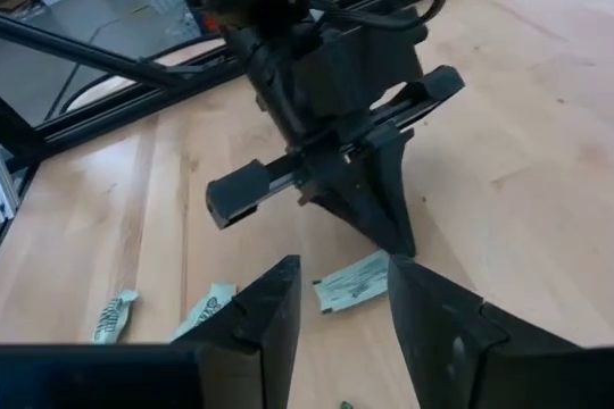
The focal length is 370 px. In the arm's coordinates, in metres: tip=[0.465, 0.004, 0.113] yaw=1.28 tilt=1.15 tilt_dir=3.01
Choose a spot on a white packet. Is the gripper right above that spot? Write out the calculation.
White packet: pixel (115, 314)
Where the gripper would land: (403, 389)
Offset right in the image ≈ -0.199 m
Offset up in the image ≈ 0.065 m
Image right, in the arm's axes = (cos(yaw), sin(yaw)) = (cos(1.28), sin(1.28)) = (0.287, 0.958)
Image up, in the arm's axes = (-sin(yaw), cos(yaw)) = (-0.958, 0.287)
Move = offset right × image right + offset up × image up = -0.199 × (0.287, 0.958) + 0.065 × (-0.958, 0.287) = (-0.119, -0.172) m
Goal = tip + move = (0.465, 0.004) + (-0.119, -0.172) = (0.346, -0.168) m
Distance to move = √((-0.119)² + (-0.172)²) = 0.209 m
Lined up (within 0.02 m)? 0.209 ≥ 0.02, so no
